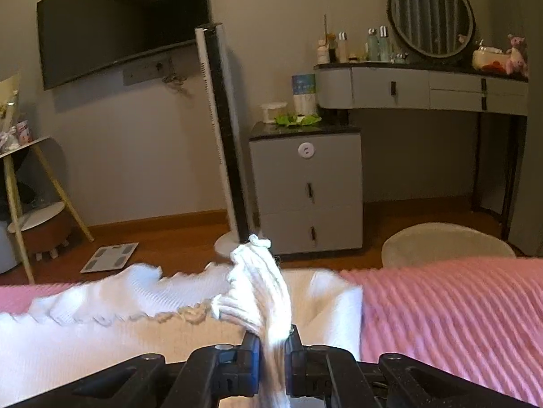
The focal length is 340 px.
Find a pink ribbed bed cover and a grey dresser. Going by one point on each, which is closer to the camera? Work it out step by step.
Pink ribbed bed cover: at (536, 331), depth ≈ 25.1 cm
Grey dresser: at (306, 171), depth ≈ 118.8 cm
Compare the depths: 25.1 < 118.8
Answer: pink ribbed bed cover
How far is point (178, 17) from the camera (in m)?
1.229
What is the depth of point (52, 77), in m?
1.347
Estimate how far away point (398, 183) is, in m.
1.607
